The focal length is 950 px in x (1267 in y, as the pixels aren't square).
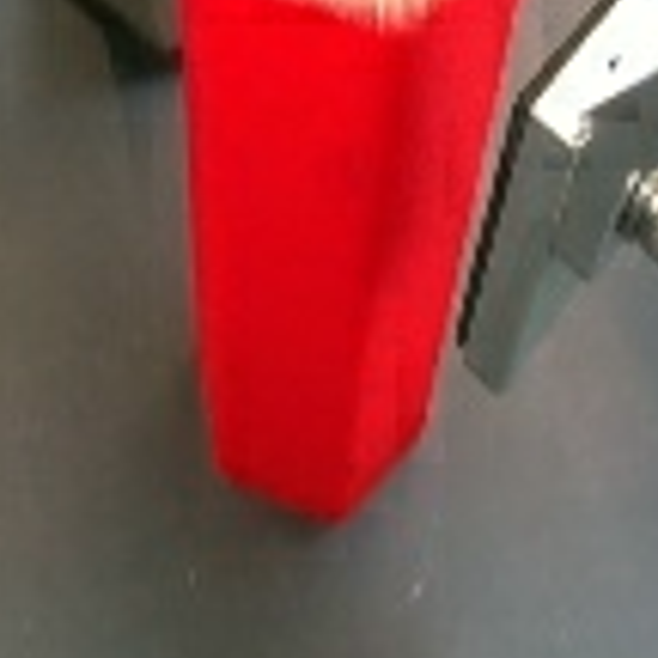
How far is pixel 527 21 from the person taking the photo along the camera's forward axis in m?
0.262

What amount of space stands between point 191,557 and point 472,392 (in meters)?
0.066

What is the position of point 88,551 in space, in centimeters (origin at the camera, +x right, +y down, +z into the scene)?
(-4.8, 3.3, 18.8)

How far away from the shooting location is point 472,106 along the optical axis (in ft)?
0.449

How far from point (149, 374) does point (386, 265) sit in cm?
8.1

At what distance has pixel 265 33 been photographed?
0.388 feet

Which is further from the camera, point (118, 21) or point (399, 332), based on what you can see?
point (118, 21)

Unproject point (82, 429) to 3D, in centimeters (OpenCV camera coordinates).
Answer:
(-5.3, 1.6, 20.0)

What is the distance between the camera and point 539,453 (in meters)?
0.206

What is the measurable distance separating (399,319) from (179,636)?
6.5cm

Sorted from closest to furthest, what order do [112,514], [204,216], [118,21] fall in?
[204,216] → [112,514] → [118,21]

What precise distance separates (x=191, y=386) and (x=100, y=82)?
75 mm

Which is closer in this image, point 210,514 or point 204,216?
point 204,216

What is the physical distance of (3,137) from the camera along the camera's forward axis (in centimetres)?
23.3

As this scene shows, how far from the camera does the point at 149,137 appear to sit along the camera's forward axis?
23.6 cm

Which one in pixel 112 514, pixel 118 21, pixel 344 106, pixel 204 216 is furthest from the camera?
pixel 118 21

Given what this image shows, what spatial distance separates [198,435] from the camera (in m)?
0.201

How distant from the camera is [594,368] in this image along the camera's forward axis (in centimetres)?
21.5

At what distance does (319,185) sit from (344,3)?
25 mm

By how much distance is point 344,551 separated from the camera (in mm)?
193

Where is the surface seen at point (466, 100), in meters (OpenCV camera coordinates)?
(0.019, -0.024, 0.135)

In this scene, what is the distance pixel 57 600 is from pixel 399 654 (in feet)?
0.217
